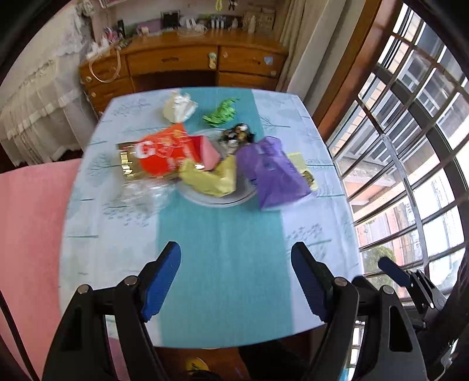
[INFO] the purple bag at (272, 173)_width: 7 cm
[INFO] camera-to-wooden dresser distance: 70 cm
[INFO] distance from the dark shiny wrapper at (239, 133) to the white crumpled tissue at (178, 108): 16 cm
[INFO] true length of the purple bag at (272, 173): 13 cm
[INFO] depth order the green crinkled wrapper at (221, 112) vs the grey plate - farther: the green crinkled wrapper
